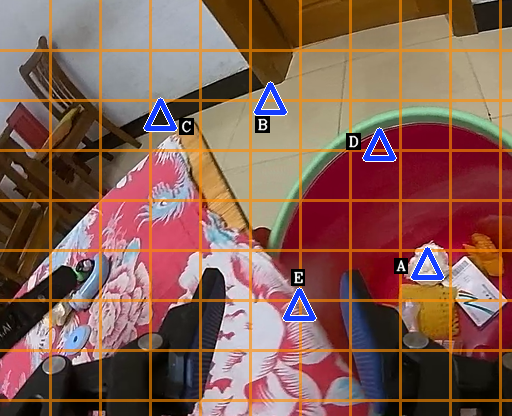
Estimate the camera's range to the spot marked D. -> Close to 11.4 inches.
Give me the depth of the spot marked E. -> Estimated at 8.4 inches.
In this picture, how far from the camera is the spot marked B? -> It's roughly 57.3 inches from the lens.
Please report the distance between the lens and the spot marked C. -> Close to 72.9 inches.
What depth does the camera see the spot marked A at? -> About 14.6 inches from the camera.
